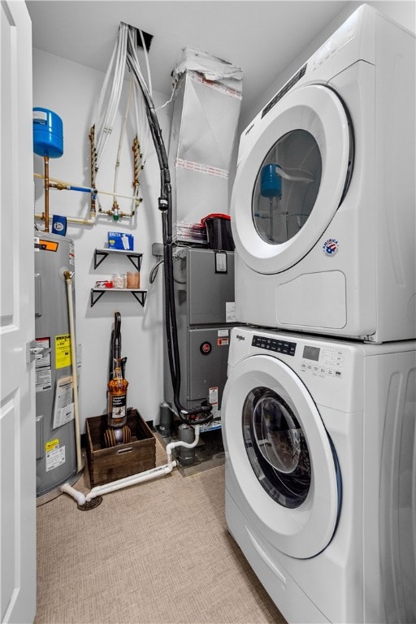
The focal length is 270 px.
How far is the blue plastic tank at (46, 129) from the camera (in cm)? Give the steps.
Edges: (48, 109), (48, 158)
Actual size ≈ 27.9 cm
Apparent size = 158 - 109 = 49 px
Distance = focal length · actual size / apparent size = 270 · 27.9 / 49 = 153.7 cm
